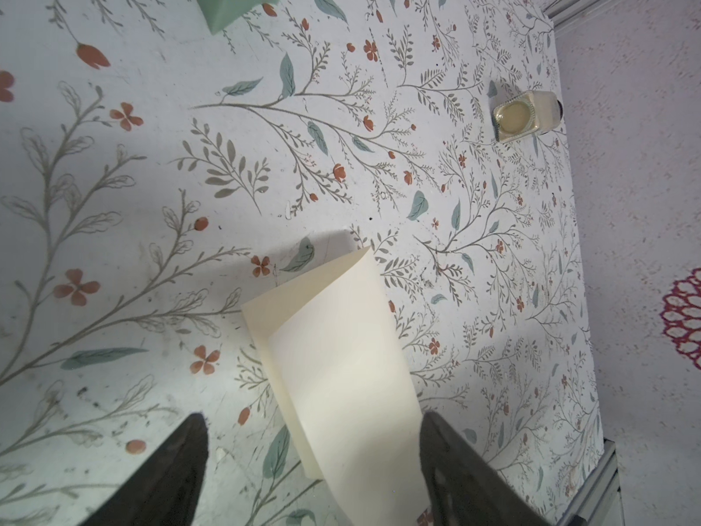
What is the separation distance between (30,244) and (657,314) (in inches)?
30.22

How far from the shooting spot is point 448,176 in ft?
1.007

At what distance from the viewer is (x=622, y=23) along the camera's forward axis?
0.564m

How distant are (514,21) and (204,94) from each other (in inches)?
19.84

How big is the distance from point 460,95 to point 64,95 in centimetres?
34.4

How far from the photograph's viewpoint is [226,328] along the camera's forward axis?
0.488 feet

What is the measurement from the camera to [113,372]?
115 millimetres

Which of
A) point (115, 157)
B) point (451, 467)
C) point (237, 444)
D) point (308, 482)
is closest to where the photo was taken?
point (451, 467)

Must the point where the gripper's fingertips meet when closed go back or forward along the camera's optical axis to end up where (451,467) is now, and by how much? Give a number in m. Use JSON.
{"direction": "back", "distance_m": 0.017}

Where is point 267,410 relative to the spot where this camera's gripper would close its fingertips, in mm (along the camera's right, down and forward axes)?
(-34, 27, 67)

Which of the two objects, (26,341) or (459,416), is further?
(459,416)

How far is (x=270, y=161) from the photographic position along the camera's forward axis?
0.174m

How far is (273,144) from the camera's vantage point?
6.93 inches

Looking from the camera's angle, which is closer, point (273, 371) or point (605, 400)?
point (273, 371)

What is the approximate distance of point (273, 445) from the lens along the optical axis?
6.34 inches

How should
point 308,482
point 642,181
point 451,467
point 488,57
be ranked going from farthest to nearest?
point 642,181, point 488,57, point 308,482, point 451,467

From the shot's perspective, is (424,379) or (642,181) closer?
(424,379)

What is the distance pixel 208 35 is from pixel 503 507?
217 millimetres

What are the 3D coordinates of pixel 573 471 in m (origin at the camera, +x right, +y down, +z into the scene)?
(0.305, 0.271, 0.456)

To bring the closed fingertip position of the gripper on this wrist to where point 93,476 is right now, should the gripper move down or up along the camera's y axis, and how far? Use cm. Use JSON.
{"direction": "down", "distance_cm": 3.2}

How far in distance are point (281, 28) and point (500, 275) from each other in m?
0.319

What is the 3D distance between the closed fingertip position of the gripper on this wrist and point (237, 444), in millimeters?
81

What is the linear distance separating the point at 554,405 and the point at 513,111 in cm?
35.8

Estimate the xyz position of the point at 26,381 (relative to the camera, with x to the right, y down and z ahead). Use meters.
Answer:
(-0.123, 0.042, 0.097)

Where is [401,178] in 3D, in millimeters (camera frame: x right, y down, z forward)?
(40, -67, 256)

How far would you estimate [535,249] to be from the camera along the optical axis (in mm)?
436

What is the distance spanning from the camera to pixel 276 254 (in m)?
0.172
